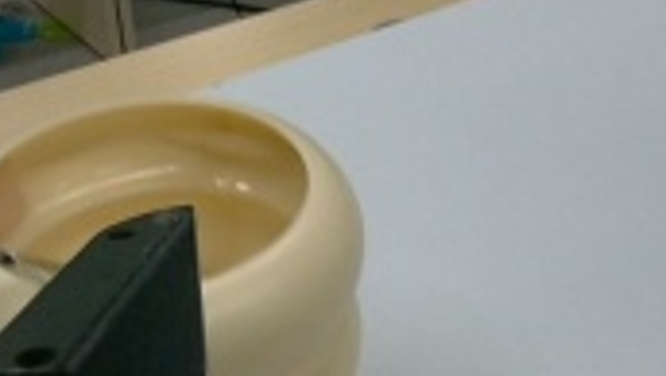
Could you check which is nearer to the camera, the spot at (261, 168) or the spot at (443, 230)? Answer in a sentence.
Checking the spot at (261, 168) against the spot at (443, 230), the one with less depth is the spot at (261, 168).
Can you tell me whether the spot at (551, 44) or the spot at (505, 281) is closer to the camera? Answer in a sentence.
Comparing how far the spot at (551, 44) and the spot at (505, 281) are from the camera, the nearer is the spot at (505, 281).
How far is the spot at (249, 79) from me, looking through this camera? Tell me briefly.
The scene depth at the spot at (249, 79) is 0.444 m.
